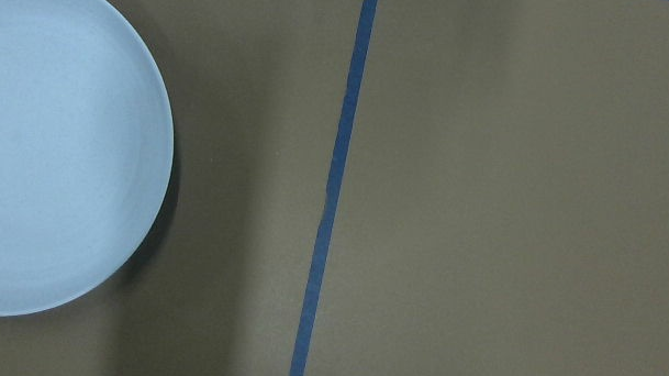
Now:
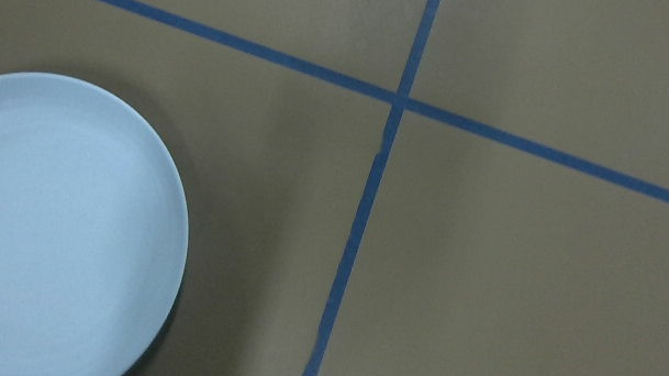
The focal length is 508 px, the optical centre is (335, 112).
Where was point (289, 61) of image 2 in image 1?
out of view
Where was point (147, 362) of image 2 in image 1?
[159, 243]
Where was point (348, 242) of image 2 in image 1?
[346, 98]
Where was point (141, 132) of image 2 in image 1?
[101, 9]
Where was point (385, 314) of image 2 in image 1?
[393, 166]
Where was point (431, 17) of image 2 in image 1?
out of view
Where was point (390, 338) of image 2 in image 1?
[402, 188]
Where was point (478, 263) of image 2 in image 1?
[487, 101]
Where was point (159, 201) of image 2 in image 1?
[138, 82]
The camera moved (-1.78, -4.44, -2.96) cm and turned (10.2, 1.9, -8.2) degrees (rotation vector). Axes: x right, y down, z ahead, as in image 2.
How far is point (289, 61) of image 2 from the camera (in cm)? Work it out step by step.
Same point in image 1: out of view, so can't triangulate
Depth ≈ 40.4 cm
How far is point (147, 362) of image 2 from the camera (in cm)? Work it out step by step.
Same point in image 1: (159, 243)
Lens distortion: small
Without the rotation = (159, 243) rotated by (-10.2, -1.9, 8.2) degrees = (103, 317)
Parallax in y = 317 - 362 = -45 px
Pixels from centre = 317 - 112 = 205 px
Depth = (focal length · move down - pixels from centre · move ahead) / parallax = (508 · (-4.44) - 205 · (-2.96)) / (-45) = (-2255.52 - (-606.8)) / (-45) = -1648.72 / (-45) = 36.6 cm
